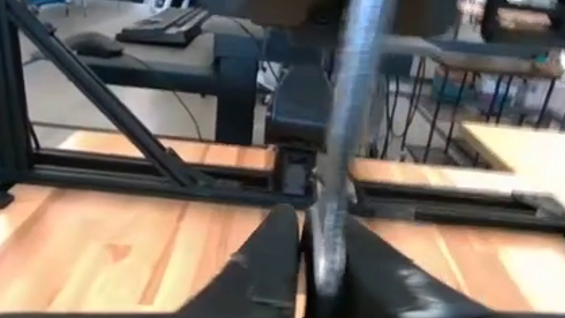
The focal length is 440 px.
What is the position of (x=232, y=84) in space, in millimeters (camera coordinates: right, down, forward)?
(-99, -147, 850)

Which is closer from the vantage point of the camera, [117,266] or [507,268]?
[117,266]

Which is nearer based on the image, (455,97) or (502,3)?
(502,3)

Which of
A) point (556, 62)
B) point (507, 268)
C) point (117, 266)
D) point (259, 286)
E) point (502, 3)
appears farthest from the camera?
point (556, 62)

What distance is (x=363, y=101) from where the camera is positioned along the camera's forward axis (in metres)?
0.07

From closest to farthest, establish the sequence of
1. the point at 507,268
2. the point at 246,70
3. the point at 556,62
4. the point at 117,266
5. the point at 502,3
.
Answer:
the point at 502,3 → the point at 117,266 → the point at 507,268 → the point at 246,70 → the point at 556,62

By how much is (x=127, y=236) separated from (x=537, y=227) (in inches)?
20.60

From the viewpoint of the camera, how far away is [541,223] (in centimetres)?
58.7

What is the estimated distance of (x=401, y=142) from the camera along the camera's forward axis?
9.518 ft

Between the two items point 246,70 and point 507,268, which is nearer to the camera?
point 507,268

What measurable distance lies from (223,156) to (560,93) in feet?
9.51

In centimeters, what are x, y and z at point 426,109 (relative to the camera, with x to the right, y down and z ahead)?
(94.5, -32.5, 289.8)

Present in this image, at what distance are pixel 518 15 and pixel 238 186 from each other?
1.485 ft

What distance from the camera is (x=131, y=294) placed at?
0.40m

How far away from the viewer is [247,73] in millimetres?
842

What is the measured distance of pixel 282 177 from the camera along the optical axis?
22.13 inches

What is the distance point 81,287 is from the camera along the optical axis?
40.1 centimetres

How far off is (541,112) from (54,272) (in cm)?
313.2

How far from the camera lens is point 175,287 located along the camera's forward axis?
417 mm

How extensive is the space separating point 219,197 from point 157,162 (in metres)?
0.09

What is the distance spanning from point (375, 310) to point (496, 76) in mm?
3010

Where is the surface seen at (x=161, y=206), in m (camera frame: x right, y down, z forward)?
(-0.153, 0.060, 0.543)

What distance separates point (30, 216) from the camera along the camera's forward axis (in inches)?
19.22
